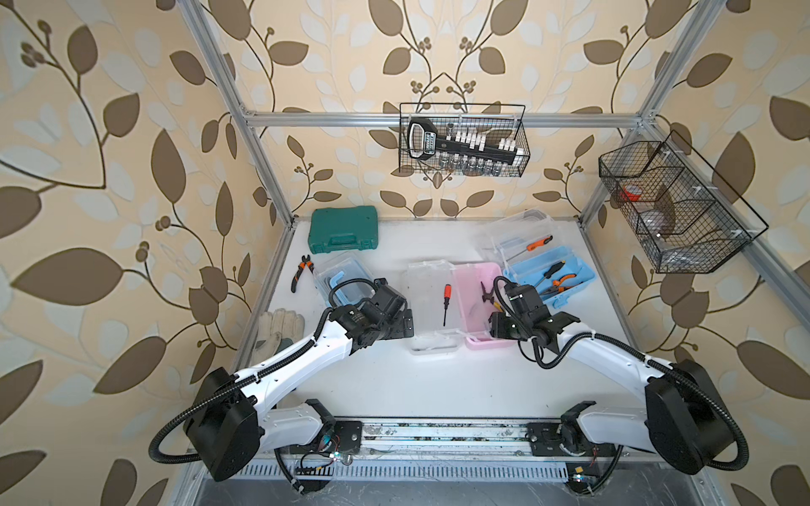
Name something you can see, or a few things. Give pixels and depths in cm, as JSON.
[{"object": "red tape roll", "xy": [631, 192], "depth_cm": 82.0}, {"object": "aluminium frame post", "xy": [230, 80], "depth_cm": 85.8}, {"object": "black socket wrench set", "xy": [461, 152], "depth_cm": 86.7}, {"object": "green plastic tool case", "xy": [333, 229], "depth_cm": 115.8}]
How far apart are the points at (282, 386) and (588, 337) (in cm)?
52.0
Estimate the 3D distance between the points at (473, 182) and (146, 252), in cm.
93.8
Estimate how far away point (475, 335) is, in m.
0.83
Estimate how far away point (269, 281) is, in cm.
110.9
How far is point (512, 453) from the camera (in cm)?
73.9
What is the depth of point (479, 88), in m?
0.87
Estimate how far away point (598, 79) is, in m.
0.86
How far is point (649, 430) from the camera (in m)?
0.46
